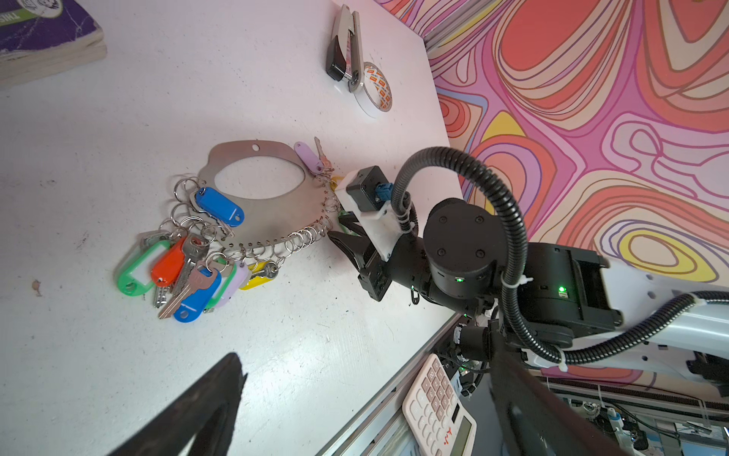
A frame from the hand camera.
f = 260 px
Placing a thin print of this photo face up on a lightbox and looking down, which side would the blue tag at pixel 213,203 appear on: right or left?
left
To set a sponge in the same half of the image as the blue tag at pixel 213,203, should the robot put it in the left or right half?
left
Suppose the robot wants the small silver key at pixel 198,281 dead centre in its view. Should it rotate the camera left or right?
left
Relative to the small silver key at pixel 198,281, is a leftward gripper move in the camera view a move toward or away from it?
toward
